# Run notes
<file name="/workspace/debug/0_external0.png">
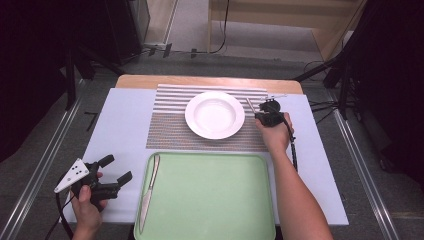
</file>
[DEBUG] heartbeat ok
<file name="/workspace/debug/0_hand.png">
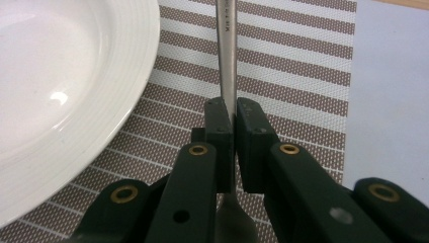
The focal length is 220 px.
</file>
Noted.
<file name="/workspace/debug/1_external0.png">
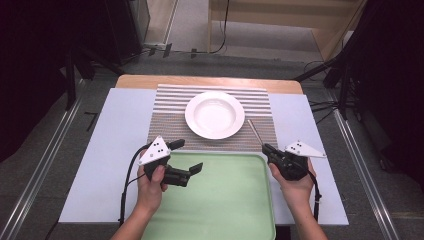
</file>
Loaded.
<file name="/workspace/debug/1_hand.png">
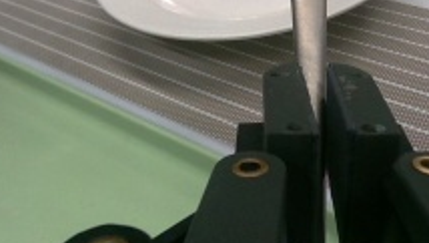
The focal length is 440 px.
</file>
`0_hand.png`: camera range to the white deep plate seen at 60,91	0.141 metres
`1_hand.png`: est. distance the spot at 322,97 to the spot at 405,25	0.192 metres
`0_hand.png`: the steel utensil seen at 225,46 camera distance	0.102 metres
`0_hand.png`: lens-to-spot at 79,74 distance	0.145 metres
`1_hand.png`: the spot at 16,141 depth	0.253 metres
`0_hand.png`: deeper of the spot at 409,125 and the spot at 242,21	the spot at 242,21
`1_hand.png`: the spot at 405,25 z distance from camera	0.258 metres
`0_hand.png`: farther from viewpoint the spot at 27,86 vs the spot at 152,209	the spot at 27,86
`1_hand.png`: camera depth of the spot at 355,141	0.076 metres
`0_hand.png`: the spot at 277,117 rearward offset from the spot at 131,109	0.037 metres
